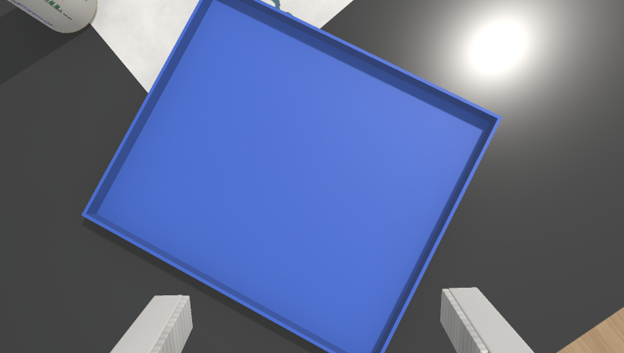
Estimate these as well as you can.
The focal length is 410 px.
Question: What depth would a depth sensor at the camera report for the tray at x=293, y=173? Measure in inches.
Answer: 13.5in.

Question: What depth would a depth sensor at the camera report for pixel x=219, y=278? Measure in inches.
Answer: 13.4in.

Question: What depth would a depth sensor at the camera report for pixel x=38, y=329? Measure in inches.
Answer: 13.6in.

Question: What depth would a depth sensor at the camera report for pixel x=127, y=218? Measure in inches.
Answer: 13.7in.

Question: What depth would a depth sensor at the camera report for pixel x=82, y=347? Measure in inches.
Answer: 13.5in.

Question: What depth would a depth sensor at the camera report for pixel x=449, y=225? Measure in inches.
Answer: 13.3in.

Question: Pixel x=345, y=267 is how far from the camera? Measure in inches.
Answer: 13.2in.

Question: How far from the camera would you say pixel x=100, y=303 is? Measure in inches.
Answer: 13.6in.

